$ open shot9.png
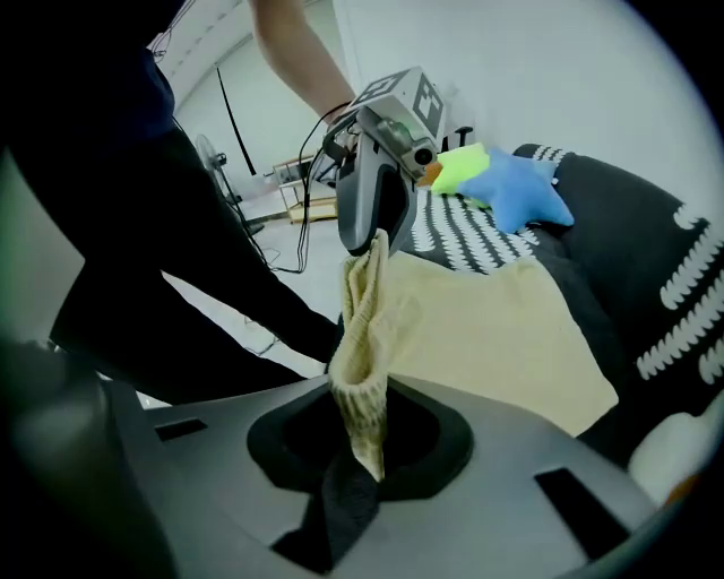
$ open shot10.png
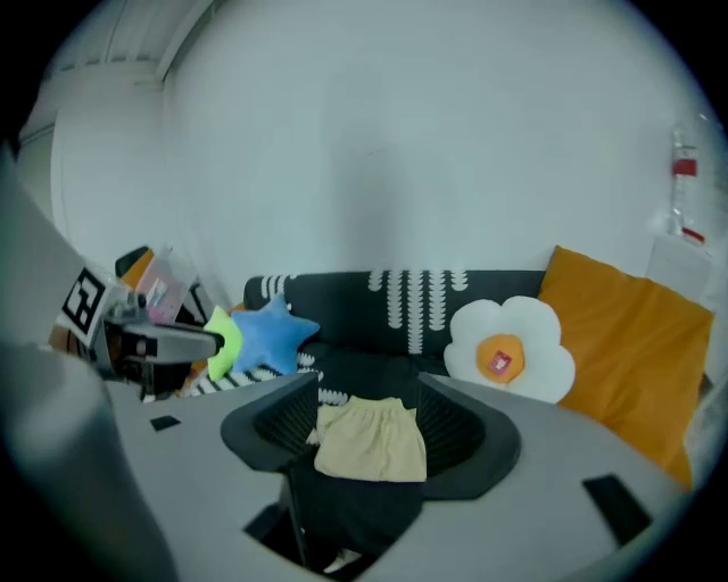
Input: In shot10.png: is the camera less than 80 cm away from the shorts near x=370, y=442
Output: Yes
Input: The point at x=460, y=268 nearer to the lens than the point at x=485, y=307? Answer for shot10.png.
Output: No
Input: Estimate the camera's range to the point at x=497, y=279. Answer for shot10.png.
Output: Approx. 42.3 cm
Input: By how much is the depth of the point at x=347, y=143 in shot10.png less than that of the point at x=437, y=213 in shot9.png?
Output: 8.9 cm
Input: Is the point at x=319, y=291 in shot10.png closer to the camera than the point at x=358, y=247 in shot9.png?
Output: No
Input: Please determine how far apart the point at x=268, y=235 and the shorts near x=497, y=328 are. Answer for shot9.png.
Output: Approx. 201.7 cm
